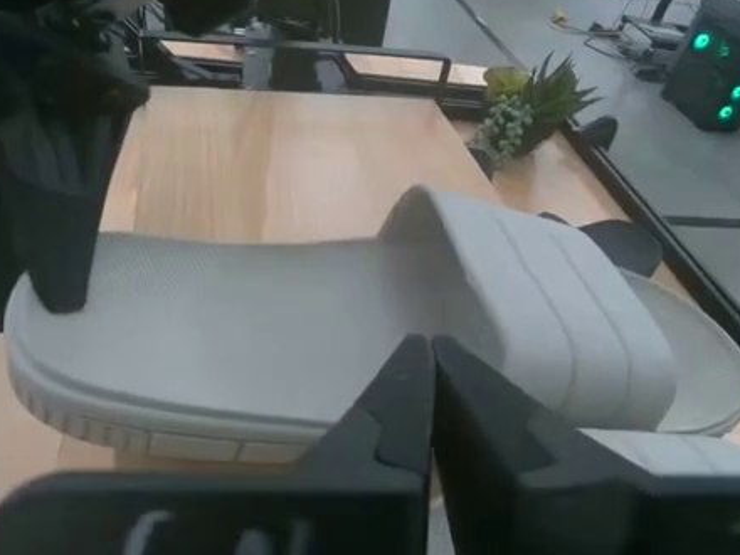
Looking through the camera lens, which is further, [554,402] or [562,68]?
[562,68]

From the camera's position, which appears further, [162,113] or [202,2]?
[162,113]

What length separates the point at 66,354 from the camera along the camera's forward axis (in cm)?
15.4

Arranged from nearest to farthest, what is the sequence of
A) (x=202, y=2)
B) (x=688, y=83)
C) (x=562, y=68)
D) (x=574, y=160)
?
(x=202, y=2) < (x=562, y=68) < (x=574, y=160) < (x=688, y=83)

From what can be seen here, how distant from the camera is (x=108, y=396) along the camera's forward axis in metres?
0.15

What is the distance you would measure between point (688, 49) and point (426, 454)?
13.089 ft

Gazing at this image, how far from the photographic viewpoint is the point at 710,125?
3.13m

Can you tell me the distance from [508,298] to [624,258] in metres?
0.40

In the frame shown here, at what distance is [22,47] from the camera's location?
0.485ft

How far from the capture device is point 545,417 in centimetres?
7.2

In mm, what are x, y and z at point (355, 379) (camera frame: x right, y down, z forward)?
(-4, 32, 171)

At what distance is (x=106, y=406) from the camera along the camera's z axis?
5.73 inches

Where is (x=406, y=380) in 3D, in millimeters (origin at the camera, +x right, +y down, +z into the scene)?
(6, 16, 84)

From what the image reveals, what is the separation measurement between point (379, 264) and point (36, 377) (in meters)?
0.11

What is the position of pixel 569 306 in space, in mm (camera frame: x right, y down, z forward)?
(60, 9, 162)

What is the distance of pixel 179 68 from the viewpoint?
62.8 cm

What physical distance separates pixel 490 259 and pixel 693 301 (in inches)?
17.30

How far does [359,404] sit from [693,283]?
545 millimetres

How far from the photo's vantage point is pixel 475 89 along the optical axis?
2.509 feet

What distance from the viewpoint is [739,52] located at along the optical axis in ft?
9.69

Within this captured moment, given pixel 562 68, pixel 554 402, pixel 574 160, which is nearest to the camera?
pixel 554 402

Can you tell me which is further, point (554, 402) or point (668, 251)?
point (668, 251)

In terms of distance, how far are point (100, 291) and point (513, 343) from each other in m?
0.13
